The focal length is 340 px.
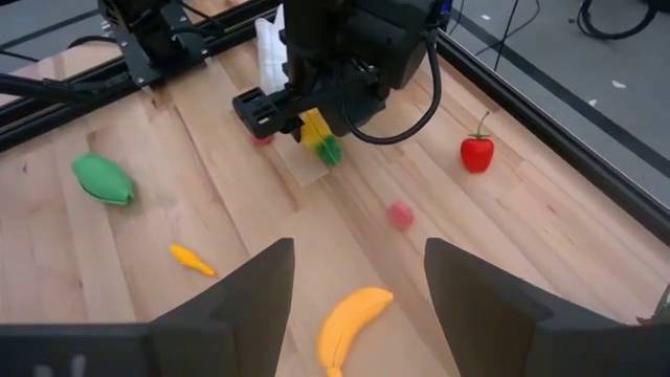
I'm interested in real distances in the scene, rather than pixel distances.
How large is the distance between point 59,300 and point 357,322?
1.125ft

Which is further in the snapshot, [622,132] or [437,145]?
[622,132]

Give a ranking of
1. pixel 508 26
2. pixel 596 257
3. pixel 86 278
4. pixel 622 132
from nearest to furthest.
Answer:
pixel 596 257, pixel 86 278, pixel 622 132, pixel 508 26

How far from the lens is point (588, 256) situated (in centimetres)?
35.9

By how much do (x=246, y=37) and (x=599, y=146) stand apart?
1502mm

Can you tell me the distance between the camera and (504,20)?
1.81 meters

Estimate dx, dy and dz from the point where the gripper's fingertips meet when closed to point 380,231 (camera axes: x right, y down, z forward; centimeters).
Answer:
(4.5, 3.0, 28.2)

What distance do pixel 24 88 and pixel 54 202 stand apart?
164mm

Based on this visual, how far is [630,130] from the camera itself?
1.42 metres

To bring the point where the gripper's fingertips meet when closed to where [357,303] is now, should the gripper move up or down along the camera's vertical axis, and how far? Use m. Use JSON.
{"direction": "down", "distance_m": 0.092}

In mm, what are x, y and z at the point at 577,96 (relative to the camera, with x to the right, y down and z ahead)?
(1112, -421, 1522)

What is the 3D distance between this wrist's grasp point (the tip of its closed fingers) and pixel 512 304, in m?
0.05

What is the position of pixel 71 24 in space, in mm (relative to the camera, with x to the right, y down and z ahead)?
(-1425, -901, 1832)

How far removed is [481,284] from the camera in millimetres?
74

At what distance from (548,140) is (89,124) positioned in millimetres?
656

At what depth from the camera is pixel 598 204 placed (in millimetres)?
386

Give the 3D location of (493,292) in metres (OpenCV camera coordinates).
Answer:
(0.033, 0.021, 0.070)

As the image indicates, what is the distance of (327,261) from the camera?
0.38m

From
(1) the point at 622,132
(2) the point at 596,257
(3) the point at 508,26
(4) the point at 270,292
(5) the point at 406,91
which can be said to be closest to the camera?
(4) the point at 270,292

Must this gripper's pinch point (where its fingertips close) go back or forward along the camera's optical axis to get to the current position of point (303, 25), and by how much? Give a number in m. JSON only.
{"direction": "forward", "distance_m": 0.170}

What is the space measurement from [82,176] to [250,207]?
216 mm

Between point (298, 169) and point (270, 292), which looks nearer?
point (270, 292)

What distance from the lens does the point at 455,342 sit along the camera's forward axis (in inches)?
3.37

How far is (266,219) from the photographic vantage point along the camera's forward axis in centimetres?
41.2

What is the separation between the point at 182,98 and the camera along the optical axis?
1.723 ft

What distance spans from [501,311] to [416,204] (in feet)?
1.13
